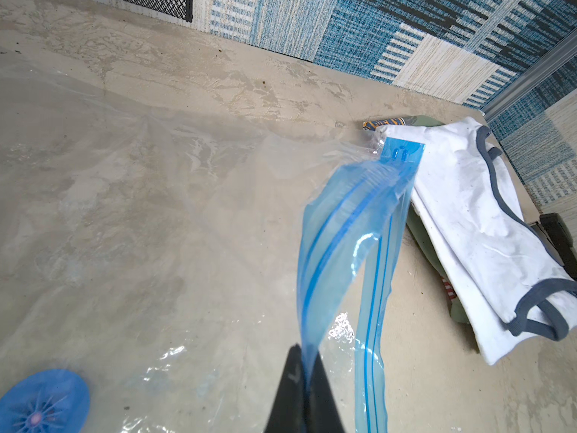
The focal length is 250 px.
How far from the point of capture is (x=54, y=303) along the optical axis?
0.21 meters

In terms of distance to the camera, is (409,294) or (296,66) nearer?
(409,294)

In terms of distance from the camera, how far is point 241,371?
0.23 metres

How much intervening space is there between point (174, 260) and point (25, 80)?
0.790 feet

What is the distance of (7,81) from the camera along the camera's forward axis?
27.3 centimetres

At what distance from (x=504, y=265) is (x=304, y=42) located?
46.9 cm

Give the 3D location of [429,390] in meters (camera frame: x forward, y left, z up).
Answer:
(0.283, -0.163, -0.188)

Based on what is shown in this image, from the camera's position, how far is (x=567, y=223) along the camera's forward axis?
535 millimetres

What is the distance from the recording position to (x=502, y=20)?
472 mm

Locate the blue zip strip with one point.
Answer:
(346, 227)

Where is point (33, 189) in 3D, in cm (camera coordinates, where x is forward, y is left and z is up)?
(24.0, 22.6, 2.3)

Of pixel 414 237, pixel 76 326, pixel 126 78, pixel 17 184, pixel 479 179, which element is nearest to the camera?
pixel 76 326

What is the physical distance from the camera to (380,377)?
10.68 inches

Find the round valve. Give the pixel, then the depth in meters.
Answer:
(37, 408), 0.184 meters

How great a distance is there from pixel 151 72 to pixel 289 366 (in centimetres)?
38.2

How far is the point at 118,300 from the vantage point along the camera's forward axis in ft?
0.74

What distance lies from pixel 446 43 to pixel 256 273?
58.6 cm

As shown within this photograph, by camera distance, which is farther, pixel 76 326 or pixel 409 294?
pixel 409 294

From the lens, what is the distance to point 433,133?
0.41 m
